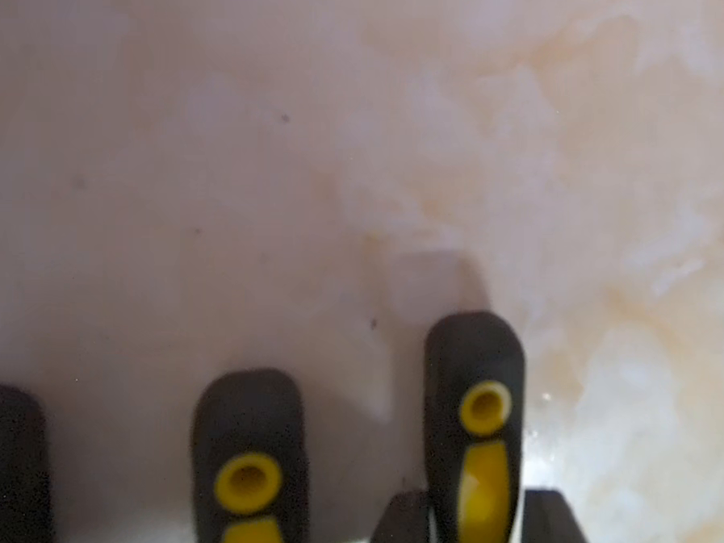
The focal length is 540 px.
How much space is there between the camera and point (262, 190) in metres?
0.09

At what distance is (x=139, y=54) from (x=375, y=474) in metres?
0.07

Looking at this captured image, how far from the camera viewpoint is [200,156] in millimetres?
84

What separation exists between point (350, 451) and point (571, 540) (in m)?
0.04

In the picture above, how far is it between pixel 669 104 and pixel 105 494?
113 mm

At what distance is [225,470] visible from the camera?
82mm

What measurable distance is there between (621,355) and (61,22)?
10.5 cm

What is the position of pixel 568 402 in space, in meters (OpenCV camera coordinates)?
(0.041, 0.024, 0.104)

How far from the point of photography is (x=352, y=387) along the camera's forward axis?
0.318 feet

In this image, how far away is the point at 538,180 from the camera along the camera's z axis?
92 millimetres

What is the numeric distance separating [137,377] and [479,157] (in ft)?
0.20

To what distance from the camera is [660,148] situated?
3.67 inches

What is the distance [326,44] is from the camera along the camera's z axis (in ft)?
0.27

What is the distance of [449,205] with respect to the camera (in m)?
0.09

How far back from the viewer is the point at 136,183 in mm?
84

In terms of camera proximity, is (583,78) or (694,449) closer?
(583,78)

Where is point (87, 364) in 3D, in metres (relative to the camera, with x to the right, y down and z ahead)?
(-0.038, 0.012, 0.090)

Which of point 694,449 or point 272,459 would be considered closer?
point 272,459

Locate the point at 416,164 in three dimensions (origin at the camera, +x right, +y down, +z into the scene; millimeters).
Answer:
(9, -17, 88)

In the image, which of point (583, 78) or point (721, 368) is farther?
point (721, 368)
